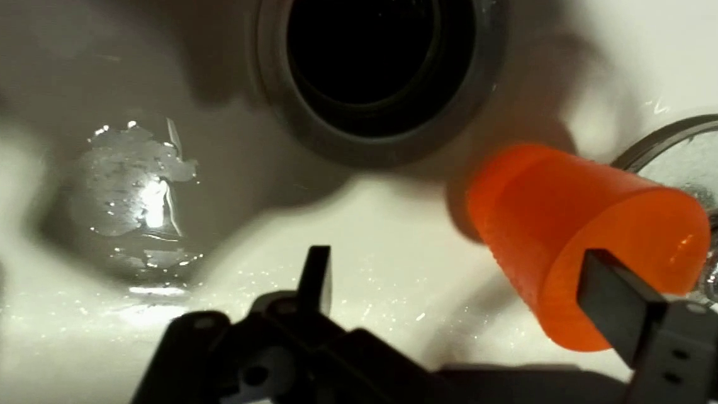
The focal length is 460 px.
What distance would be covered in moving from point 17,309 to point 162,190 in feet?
0.257

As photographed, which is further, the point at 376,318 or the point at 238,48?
the point at 376,318

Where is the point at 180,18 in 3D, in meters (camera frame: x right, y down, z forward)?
(-0.064, -0.066, 0.170)

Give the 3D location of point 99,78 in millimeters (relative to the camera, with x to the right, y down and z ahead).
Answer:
(-95, -45, 171)

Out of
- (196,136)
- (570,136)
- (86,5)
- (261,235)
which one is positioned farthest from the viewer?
(570,136)

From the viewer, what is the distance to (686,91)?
0.245m

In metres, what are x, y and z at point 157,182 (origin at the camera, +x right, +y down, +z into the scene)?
(-0.084, -0.008, 0.194)

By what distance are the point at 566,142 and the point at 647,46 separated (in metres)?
0.058

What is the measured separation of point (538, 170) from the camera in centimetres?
20.1

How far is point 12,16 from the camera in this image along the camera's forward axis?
0.512ft

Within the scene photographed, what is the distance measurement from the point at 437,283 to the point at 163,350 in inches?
7.31

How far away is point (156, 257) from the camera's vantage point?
8.19 inches

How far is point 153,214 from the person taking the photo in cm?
19.9

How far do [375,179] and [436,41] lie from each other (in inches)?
2.65

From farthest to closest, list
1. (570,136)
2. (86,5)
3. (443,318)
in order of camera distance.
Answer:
(443,318) → (570,136) → (86,5)

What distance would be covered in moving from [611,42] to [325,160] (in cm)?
14.9

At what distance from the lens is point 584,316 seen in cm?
17.6

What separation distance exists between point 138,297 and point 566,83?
0.742ft

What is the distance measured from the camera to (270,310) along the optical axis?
113mm

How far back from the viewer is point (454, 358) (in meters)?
0.288

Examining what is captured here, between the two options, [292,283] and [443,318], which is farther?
[443,318]

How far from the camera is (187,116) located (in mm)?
186

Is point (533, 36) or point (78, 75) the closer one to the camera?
point (78, 75)
